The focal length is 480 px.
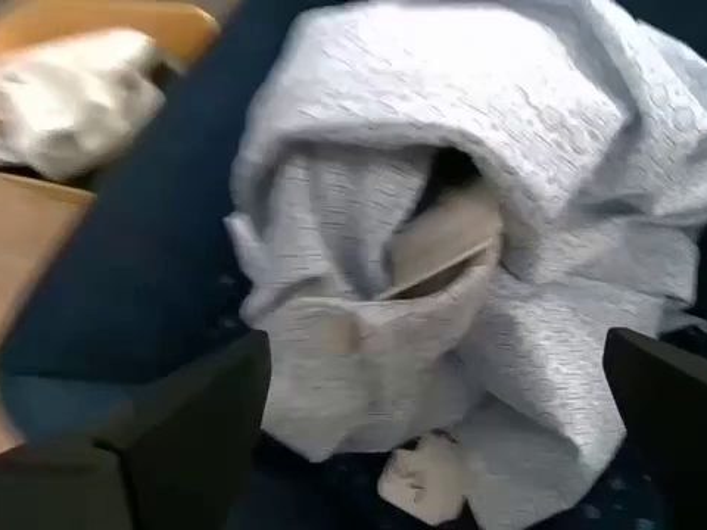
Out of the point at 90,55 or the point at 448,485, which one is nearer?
the point at 448,485

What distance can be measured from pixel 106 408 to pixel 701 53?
0.315 metres

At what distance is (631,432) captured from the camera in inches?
3.58

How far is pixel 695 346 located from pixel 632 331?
0.148 meters

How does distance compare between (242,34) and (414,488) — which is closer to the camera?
(414,488)

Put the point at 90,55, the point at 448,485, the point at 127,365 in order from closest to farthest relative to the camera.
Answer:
the point at 448,485
the point at 127,365
the point at 90,55

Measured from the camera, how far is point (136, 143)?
0.794 ft

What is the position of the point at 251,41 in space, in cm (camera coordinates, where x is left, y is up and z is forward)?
(5.5, 12.2, 26.7)

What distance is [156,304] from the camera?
26.1cm

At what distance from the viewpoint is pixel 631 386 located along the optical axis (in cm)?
9.0

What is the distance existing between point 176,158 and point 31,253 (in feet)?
0.764

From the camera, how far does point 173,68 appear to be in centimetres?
34.7

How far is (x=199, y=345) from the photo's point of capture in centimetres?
27.8

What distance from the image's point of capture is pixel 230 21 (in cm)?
25.7

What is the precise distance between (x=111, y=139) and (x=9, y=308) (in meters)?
0.175

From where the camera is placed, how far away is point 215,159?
26.9cm

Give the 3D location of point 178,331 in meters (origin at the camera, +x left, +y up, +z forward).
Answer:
(0.095, -0.037, 0.274)

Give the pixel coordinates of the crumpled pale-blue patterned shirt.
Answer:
[511,221]
